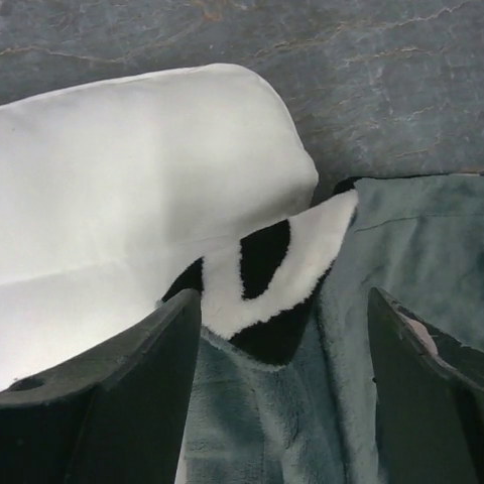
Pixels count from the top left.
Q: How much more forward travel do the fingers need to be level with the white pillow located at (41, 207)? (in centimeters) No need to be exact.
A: 9 centimeters
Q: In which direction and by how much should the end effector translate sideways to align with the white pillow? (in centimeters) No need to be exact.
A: Left by 13 centimeters
